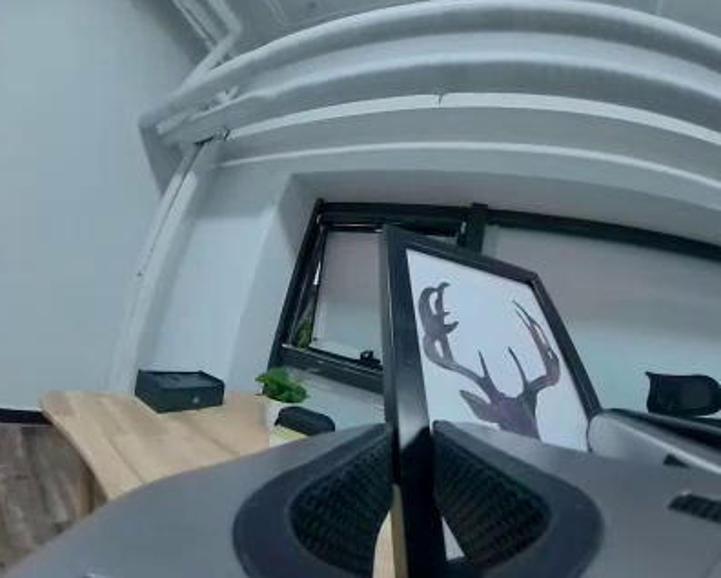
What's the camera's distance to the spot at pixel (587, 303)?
95.6 centimetres
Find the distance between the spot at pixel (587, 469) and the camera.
5.0 centimetres
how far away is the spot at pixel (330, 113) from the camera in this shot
121.6 centimetres
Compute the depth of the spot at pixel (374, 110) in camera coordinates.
110.2 centimetres
